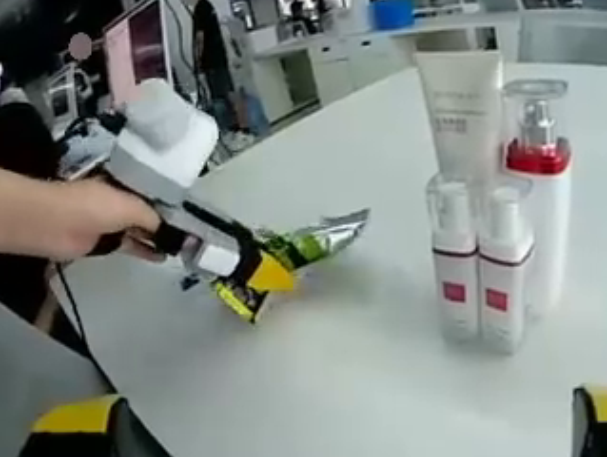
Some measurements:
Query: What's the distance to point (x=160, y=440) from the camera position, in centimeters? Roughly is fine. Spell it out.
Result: Twenty-six centimetres
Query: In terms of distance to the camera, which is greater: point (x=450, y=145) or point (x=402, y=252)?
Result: Point (x=402, y=252)
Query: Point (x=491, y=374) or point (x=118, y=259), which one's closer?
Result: Point (x=491, y=374)
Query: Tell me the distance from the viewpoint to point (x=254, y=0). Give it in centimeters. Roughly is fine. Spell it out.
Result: Four hundred eighty-eight centimetres
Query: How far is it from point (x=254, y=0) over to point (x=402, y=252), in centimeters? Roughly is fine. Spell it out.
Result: Five hundred fifty-six centimetres
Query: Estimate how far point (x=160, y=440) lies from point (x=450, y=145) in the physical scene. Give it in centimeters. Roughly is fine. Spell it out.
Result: Twenty-nine centimetres
